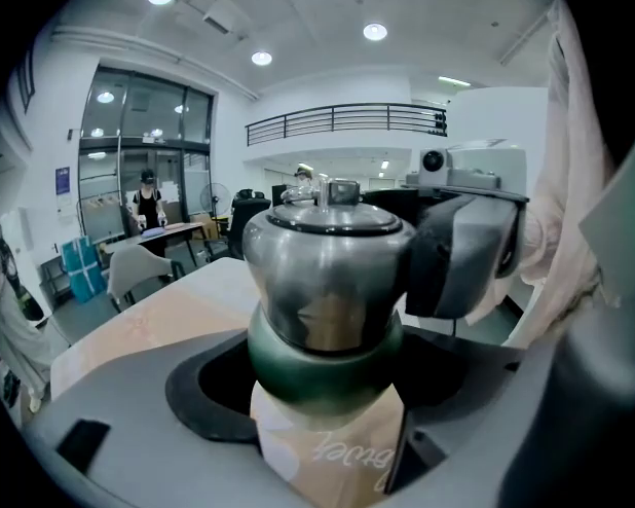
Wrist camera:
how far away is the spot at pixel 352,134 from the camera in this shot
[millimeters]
3330
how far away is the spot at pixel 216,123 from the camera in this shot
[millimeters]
3132
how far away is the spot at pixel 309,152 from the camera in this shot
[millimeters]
3999
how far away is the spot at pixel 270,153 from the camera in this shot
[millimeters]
4149
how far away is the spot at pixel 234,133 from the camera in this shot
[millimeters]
3785
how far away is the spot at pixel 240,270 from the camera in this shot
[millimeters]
507
